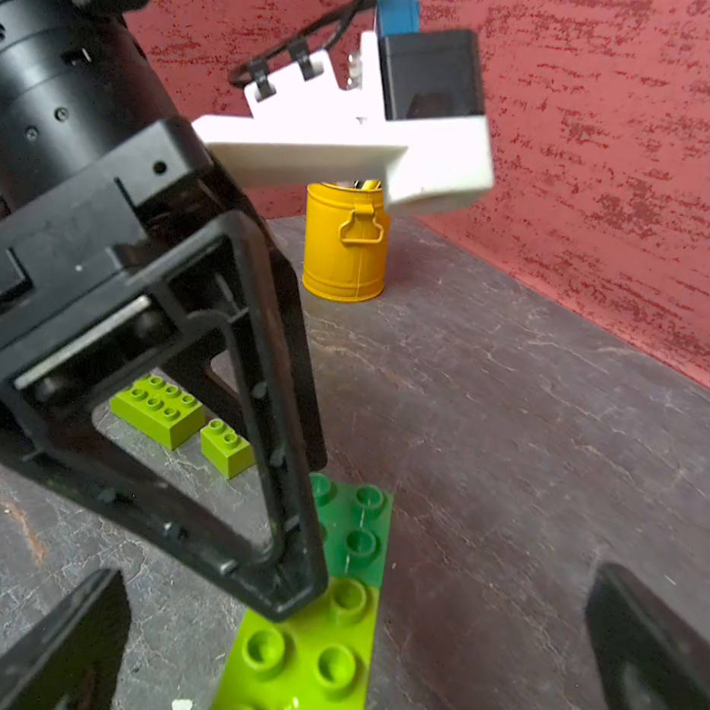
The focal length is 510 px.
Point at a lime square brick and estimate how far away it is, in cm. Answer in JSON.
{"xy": [224, 451], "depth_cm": 32.6}
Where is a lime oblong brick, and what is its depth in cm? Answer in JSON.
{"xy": [153, 406], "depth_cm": 35.0}
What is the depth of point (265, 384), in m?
0.107
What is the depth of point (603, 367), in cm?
47.8
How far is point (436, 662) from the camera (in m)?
0.249
